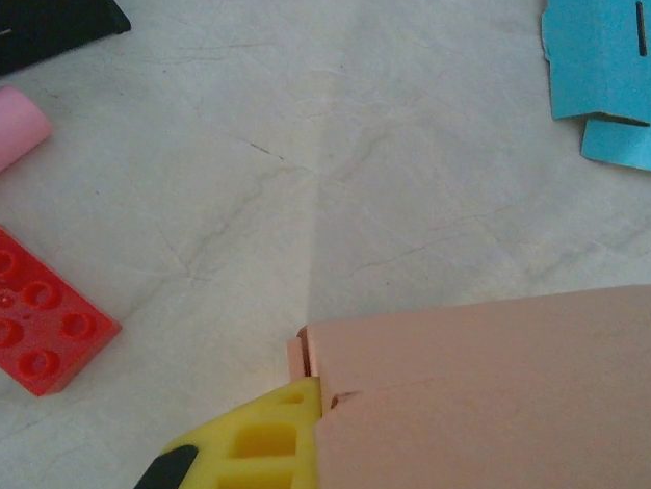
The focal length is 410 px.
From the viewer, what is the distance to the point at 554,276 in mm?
222

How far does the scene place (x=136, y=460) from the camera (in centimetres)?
14.9

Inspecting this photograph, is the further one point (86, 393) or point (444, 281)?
point (444, 281)

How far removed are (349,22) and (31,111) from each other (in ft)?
0.54

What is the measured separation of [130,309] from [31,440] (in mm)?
55

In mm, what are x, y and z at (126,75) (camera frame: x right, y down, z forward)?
(-92, -78, 187)

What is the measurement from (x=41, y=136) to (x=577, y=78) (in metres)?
0.29

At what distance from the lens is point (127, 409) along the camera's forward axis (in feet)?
0.50

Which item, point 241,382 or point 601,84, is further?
point 601,84

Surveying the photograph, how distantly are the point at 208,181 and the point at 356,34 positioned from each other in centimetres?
12.2

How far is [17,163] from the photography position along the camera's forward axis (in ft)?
0.54

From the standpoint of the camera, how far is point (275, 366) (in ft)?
0.56

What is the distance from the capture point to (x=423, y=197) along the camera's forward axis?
0.698 ft

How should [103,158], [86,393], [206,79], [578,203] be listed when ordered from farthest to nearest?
[578,203] > [206,79] > [103,158] > [86,393]

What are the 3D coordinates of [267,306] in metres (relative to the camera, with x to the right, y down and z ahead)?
(-0.025, 0.027, 0.177)

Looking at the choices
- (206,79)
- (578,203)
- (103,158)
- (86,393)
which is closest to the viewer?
(86,393)

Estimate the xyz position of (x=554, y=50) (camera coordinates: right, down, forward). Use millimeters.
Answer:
(147, -125, 262)

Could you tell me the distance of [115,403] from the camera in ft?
0.50

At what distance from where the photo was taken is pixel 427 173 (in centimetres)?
21.8

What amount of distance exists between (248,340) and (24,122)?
0.398ft

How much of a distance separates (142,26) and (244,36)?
0.160 ft

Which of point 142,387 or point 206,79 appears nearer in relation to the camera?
point 142,387

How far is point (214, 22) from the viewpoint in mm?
207
